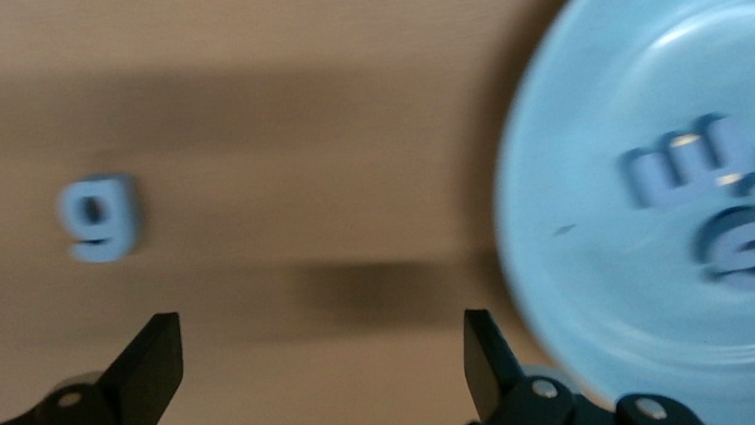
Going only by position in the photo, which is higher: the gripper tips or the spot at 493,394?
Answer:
The gripper tips
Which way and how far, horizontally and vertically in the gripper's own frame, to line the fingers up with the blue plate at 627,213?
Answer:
Right by 4.4 in, up by 1.2 in
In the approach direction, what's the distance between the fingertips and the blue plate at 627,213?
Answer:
0.8 in
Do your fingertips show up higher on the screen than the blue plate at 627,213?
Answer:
No
